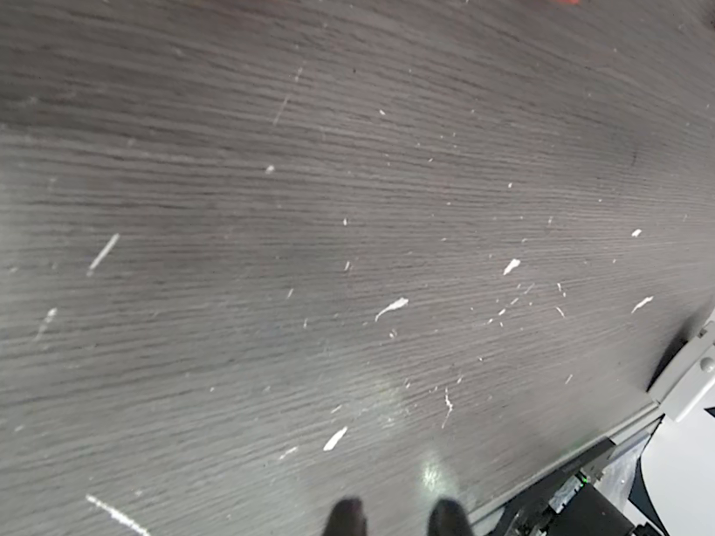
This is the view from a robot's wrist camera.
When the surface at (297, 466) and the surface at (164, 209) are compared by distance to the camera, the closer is the surface at (164, 209).
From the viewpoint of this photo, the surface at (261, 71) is 5.3 inches away.
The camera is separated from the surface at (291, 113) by 5.8 inches.
